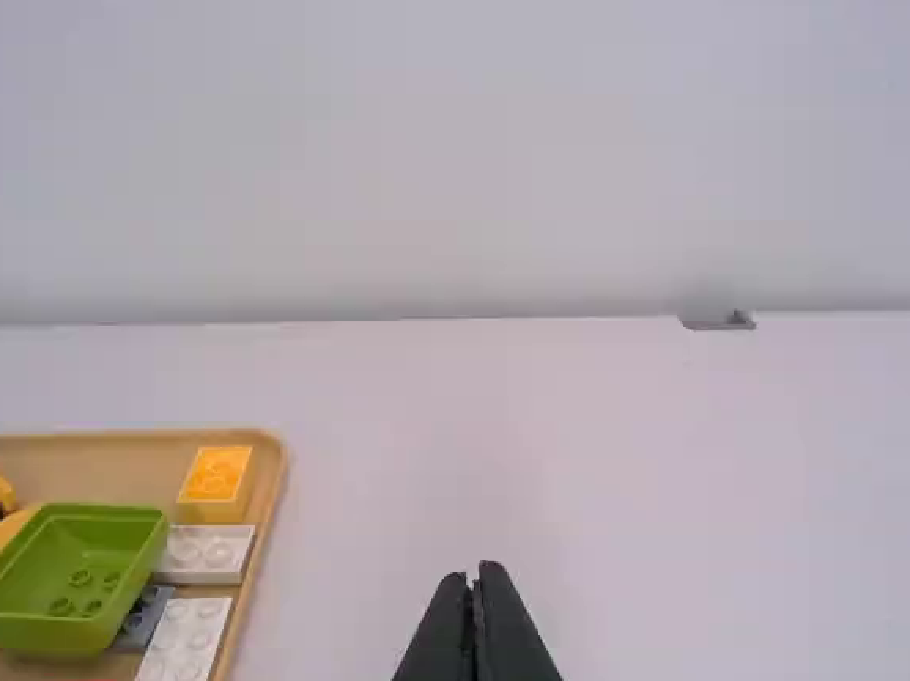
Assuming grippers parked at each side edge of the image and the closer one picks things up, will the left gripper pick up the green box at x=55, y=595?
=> Yes.
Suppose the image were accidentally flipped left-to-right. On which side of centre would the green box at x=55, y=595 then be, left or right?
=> Right.
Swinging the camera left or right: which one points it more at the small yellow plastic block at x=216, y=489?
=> Left.
